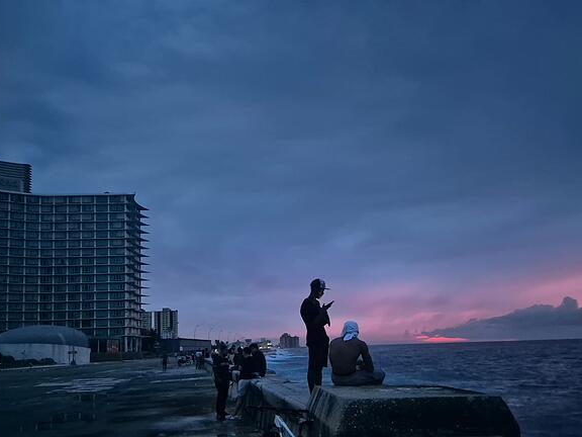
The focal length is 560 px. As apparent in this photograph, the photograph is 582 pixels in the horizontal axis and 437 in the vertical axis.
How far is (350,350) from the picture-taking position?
245 inches

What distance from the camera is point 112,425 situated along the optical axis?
39.7ft

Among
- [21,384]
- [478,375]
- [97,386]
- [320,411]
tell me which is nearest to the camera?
[320,411]

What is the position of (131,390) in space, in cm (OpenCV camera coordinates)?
(-644, 700, 2250)

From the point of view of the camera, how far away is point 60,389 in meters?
25.7

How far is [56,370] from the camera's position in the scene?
212 ft

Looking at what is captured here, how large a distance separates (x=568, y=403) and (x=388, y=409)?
2913 centimetres

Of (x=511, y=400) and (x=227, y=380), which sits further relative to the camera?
(x=511, y=400)

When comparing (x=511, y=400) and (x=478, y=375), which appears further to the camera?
(x=478, y=375)

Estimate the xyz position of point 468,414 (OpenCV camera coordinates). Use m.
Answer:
(1.38, 1.53, 4.32)

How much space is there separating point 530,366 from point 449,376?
17.5 metres

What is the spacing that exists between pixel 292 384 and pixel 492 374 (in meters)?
45.6

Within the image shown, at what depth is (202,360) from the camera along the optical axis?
46.1 metres

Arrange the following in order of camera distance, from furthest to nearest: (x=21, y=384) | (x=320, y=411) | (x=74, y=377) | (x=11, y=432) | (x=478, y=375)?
(x=478, y=375) > (x=74, y=377) > (x=21, y=384) > (x=11, y=432) > (x=320, y=411)

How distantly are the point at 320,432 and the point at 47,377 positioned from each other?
43.8 m

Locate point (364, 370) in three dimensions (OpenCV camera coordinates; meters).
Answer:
(0.81, 1.70, 6.17)

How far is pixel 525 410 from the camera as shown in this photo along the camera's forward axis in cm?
2597

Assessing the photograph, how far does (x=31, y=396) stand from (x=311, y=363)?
746 inches

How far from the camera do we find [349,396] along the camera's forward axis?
4517 millimetres

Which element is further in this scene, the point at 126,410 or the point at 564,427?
the point at 564,427

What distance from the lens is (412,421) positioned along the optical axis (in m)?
4.27

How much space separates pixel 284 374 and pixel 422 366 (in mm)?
26140

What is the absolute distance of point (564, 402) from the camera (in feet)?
95.3
